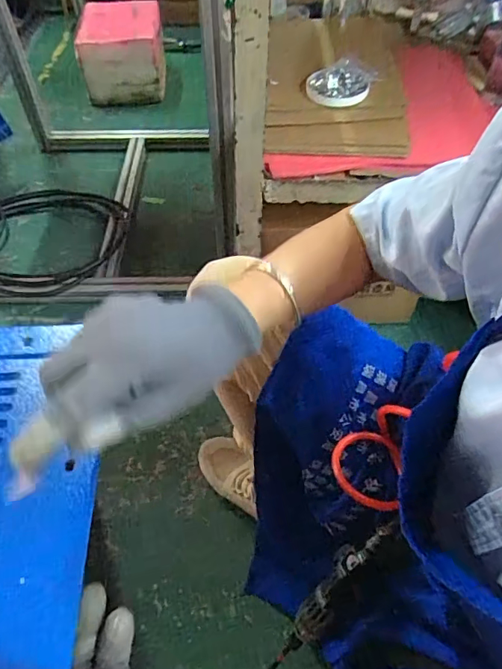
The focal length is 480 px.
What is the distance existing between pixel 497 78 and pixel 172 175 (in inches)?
32.18

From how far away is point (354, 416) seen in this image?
1.719 feet

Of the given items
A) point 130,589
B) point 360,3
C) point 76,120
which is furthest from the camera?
point 76,120

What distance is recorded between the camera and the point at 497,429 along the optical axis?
0.271 m

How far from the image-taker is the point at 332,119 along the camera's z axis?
73.7 centimetres

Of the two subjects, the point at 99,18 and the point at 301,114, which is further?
the point at 99,18

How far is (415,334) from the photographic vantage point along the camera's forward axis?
1.002 meters

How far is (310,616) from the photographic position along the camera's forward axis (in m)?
0.588

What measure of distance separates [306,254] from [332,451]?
0.800 feet

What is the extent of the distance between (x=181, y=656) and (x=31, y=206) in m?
1.084

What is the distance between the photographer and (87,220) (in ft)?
4.043

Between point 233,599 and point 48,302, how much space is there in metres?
0.695

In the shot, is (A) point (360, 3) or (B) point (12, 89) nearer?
(A) point (360, 3)

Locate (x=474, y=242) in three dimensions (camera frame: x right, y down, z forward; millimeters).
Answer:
(136, -56, 292)

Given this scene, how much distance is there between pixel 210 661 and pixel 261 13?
0.810 m

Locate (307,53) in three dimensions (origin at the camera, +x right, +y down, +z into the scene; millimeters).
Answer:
(109, -543, 931)

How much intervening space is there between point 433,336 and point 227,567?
1.968 ft

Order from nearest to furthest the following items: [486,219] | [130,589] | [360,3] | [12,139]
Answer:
[486,219] < [130,589] < [360,3] < [12,139]

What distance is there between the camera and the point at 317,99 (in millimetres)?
760

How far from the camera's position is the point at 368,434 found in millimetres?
523

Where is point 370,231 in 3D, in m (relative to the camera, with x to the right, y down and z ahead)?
(0.099, -0.086, 0.400)

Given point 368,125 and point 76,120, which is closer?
point 368,125

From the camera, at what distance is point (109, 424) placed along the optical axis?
27.5cm
